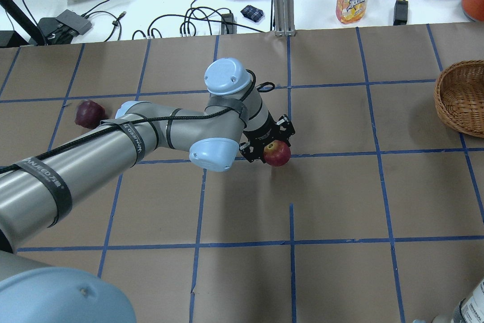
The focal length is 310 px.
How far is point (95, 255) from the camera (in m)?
0.799
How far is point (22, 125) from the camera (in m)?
0.988
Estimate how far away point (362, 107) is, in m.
0.940
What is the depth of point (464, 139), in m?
0.872
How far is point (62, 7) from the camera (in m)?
1.305
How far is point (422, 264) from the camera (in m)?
0.745
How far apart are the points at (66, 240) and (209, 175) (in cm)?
40.2
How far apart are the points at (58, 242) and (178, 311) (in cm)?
37.9
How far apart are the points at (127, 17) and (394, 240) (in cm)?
129.1
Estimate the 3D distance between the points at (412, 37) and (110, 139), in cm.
97.3
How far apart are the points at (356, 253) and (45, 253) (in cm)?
79.1
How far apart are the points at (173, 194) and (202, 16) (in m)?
0.752
